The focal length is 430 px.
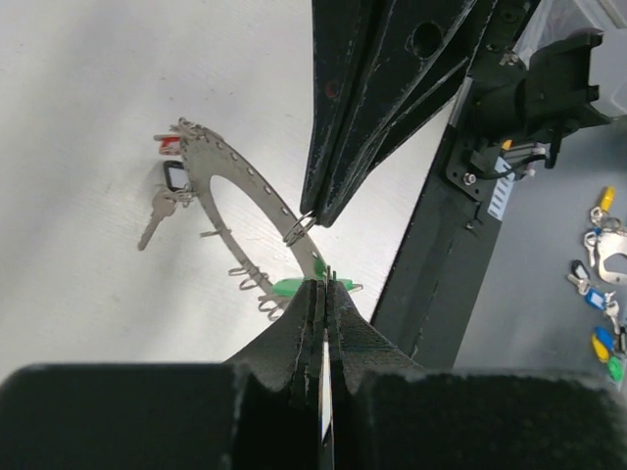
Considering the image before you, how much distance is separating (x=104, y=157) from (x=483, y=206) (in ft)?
1.333

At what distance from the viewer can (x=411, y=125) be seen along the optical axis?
165 millimetres

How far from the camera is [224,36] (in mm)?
367

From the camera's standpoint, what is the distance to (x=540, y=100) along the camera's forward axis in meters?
0.405

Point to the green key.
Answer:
[292,287]

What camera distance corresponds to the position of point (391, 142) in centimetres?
16.7

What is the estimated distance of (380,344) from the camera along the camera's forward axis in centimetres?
8.8

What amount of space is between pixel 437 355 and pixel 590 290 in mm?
307

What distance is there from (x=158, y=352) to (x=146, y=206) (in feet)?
0.382

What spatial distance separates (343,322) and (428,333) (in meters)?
0.399

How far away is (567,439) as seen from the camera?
29 mm

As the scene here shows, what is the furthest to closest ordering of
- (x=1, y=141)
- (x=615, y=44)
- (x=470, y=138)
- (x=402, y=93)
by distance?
(x=470, y=138), (x=615, y=44), (x=1, y=141), (x=402, y=93)

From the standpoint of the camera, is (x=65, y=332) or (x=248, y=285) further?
(x=248, y=285)

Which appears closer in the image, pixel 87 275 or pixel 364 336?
pixel 364 336

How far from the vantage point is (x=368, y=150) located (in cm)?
14.5

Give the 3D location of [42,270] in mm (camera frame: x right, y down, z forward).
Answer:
(-192, 25, 307)

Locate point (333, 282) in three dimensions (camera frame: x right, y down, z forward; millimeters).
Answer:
(7, 16, 140)

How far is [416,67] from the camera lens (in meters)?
0.118

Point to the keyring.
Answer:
[199, 161]
